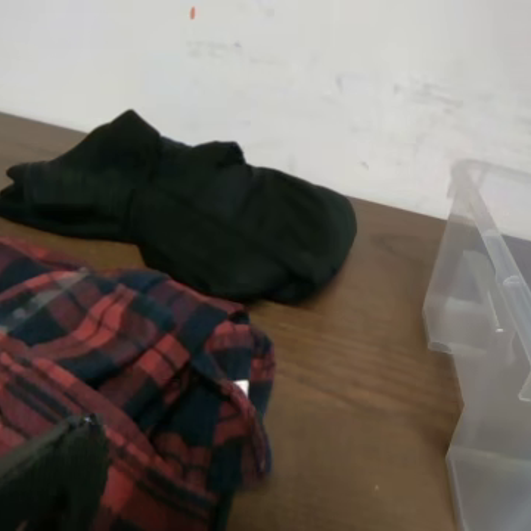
Operator: How much lateral travel brings the tool tip in line with the plaid shirt @ column 25, row 368?
Robot: left by 132 mm
Operator: How far in the gripper's pointing direction does the plaid shirt @ column 25, row 368 lie beyond the fingertips?
Robot: about 98 mm
